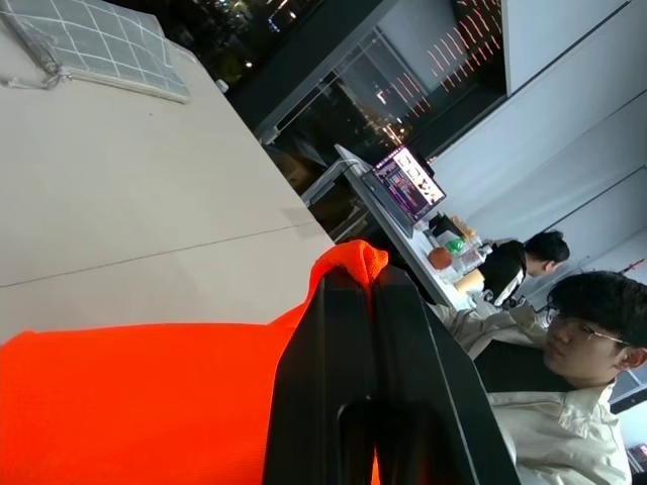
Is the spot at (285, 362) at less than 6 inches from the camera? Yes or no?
yes
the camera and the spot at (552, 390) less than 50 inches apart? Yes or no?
yes
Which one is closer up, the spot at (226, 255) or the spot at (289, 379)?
the spot at (289, 379)
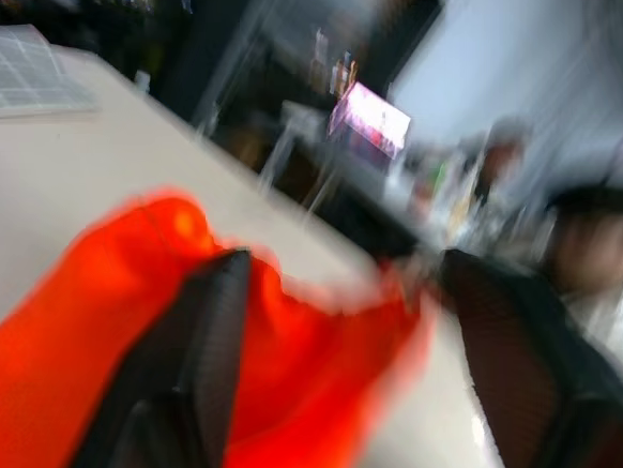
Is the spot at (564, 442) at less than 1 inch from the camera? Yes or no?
no
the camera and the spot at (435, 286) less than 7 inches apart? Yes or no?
yes
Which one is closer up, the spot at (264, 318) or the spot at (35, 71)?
the spot at (264, 318)
